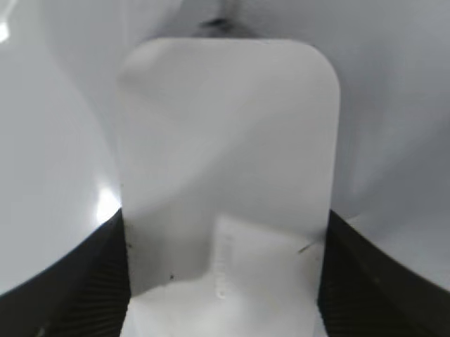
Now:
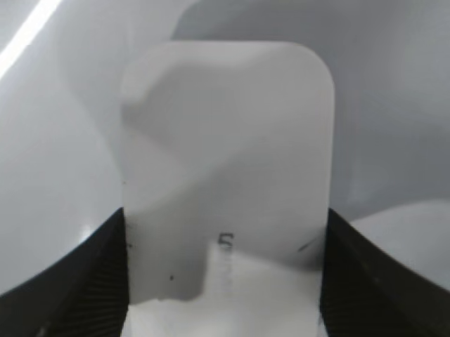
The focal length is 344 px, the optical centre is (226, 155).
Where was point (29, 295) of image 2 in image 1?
on the gripper
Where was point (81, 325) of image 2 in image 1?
on the gripper
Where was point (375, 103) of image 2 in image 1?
out of view
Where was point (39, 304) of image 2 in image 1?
on the gripper
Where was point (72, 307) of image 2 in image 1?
on the gripper
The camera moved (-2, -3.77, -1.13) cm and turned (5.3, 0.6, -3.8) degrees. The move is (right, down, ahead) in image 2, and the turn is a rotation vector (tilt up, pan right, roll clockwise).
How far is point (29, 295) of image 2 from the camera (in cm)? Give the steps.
Match in image 1: it moves with the camera, so can't triangulate
Depth by eye ≈ 6.9 cm
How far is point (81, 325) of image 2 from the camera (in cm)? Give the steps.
Match in image 1: it moves with the camera, so can't triangulate
Depth by eye ≈ 7.4 cm
